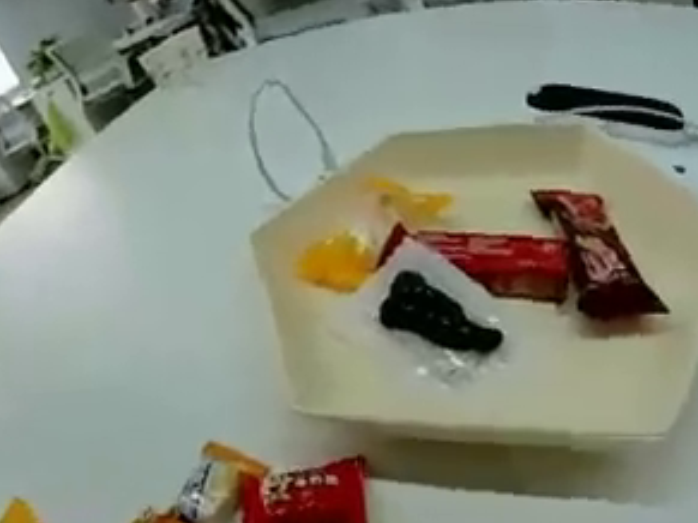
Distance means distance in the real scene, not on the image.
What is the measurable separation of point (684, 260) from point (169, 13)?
15.452ft

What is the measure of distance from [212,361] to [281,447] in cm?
6.8

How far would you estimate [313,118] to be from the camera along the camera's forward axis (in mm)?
453

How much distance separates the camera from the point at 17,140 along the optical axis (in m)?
3.596

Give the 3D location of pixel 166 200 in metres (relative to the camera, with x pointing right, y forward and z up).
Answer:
(-0.149, 0.404, 0.055)

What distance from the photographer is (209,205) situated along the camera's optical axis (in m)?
0.368

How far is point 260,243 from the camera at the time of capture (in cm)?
23.9

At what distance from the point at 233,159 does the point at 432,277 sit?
0.898 ft

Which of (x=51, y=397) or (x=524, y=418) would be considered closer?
(x=524, y=418)

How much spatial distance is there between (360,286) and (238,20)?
1.874 meters

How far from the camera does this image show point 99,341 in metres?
0.271

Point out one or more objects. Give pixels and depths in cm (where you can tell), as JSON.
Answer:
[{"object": "cream hexagonal tray", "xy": [648, 397], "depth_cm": 14.8}, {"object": "white cable", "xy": [284, 145]}]

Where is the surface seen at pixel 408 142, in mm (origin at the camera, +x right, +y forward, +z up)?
(35, 288, 69)

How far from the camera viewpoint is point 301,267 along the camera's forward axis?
24.0 cm

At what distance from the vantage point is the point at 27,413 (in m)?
0.237

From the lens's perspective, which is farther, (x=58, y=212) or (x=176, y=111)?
(x=176, y=111)

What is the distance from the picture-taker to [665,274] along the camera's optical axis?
0.617 ft

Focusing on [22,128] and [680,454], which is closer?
[680,454]
